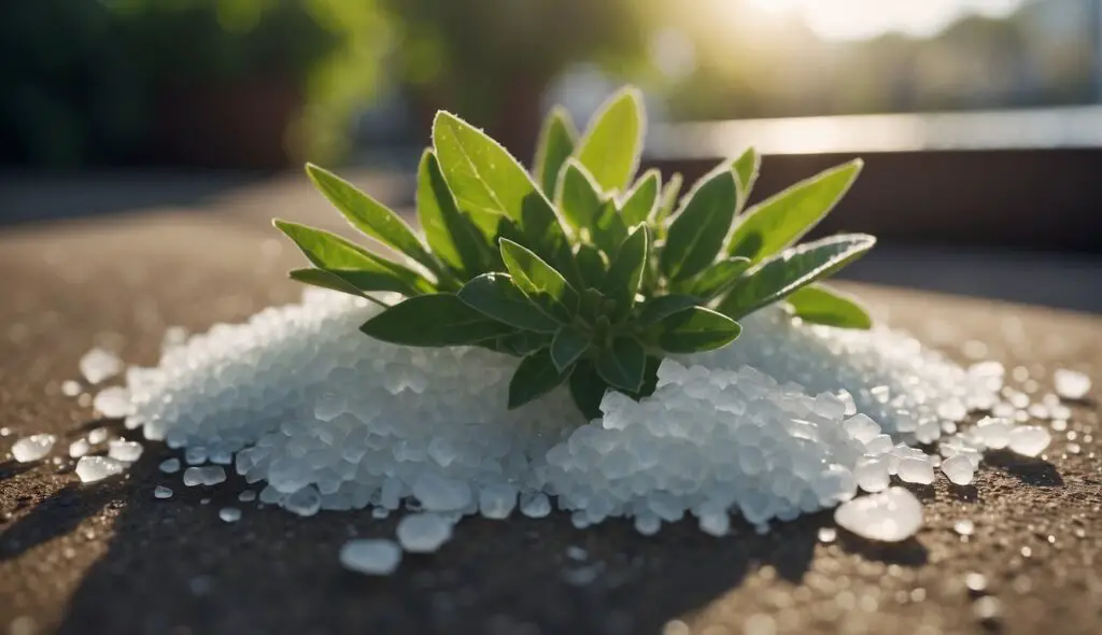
What's the spatial distance between pixel (737, 536) and the green plant @ (584, 256) in centimeters? No need to be exact.
Answer: roughly 6 cm
how far away is pixel (398, 475) from the camera in this shot
Report lengths in centimeters. No need to be exact.
Answer: roughly 26 cm
depth from camera for the white salt crystal @ (881, 514)
Report lengths in centimeters. No need to be exact.
Answer: roughly 25 cm
the depth at the green plant in centimeters? No need to be exact.
Answer: roughly 27 cm
How far does the white salt crystal @ (881, 514) sit from pixel (398, 475) in centimeters? No need to be exact.
Answer: roughly 9 cm
